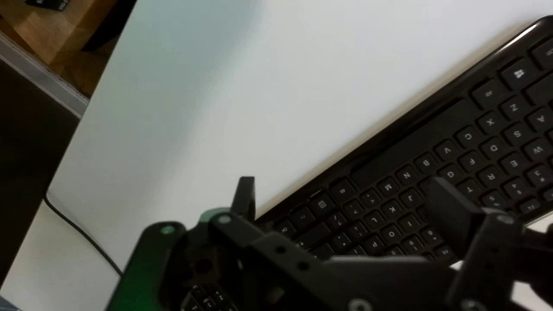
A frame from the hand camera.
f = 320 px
Is the 40 millimetres opening of the gripper wide enough for the space bar? True or false? Answer: true
Relative to the space bar located at (448, 122), where is the keyboard located at (473, 137) along the camera's left/right, up/down and forward/back axes? I need it in mm. Count right and up and forward as positive. Answer: [+18, -12, -3]
